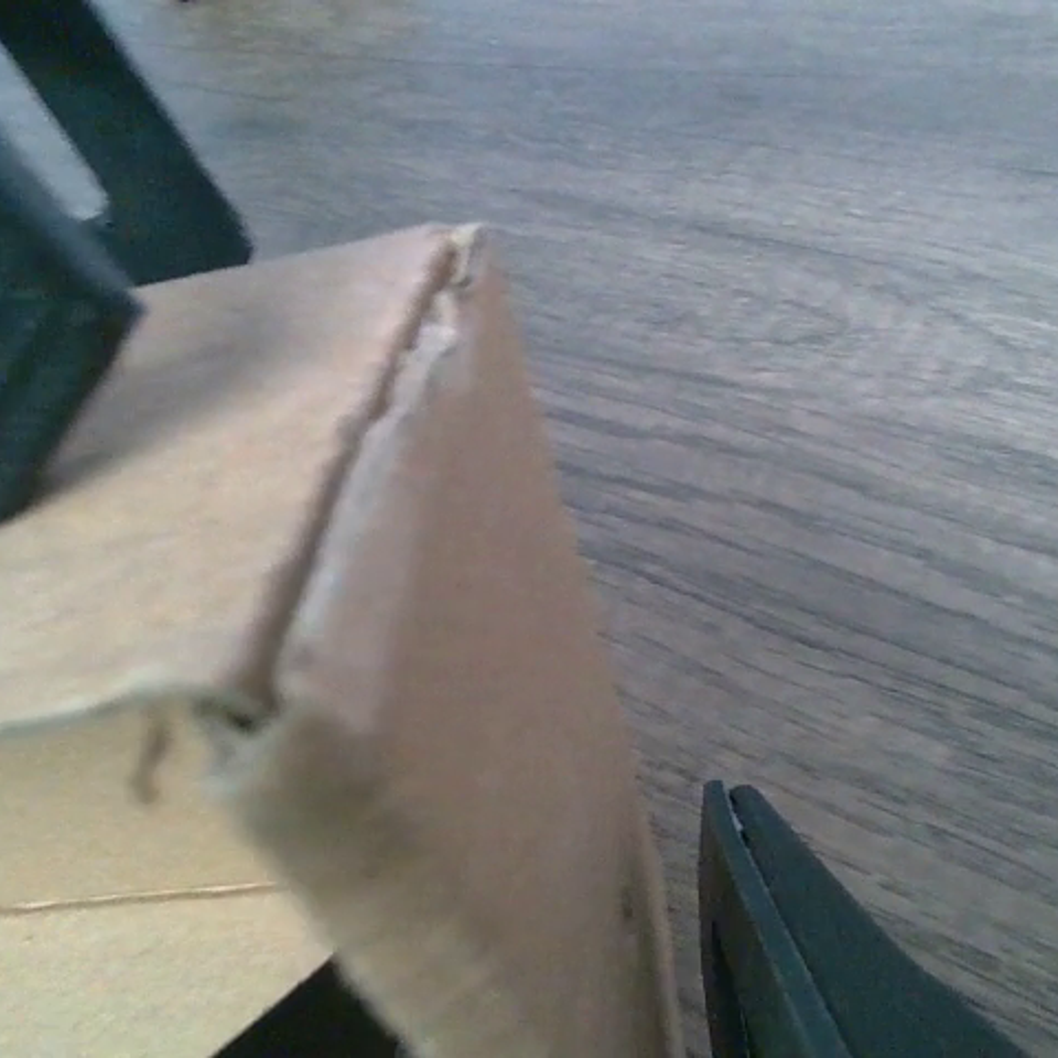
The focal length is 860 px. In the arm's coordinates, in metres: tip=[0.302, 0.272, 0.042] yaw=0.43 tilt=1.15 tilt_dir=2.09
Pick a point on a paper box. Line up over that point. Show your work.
Paper box: pixel (294, 563)
Spot straight below the gripper: (616, 839)
Offset right in the picture ≈ -0.004 m
Offset up in the picture ≈ -0.010 m (as if seen from straight overhead; perspective puts the point's pixel above the landing spot)
Picture right, in the arm's axes = (cos(yaw), sin(yaw)) = (cos(0.43), sin(0.43)) = (0.909, 0.417)
Picture up, in the arm's axes = (-sin(yaw), cos(yaw)) = (-0.417, 0.909)
Move = offset right × picture right + offset up × picture up = -0.004 × (0.909, 0.417) + (-0.010) × (-0.417, 0.909) = (0.001, -0.011) m
Target = tip + move = (0.302, 0.272) + (0.001, -0.011) = (0.303, 0.261) m
Length of the move = √(0.001² + (-0.011)²) = 0.011 m
Lined up before moving (within 0.02 m)? 0.011 < 0.02, so yes
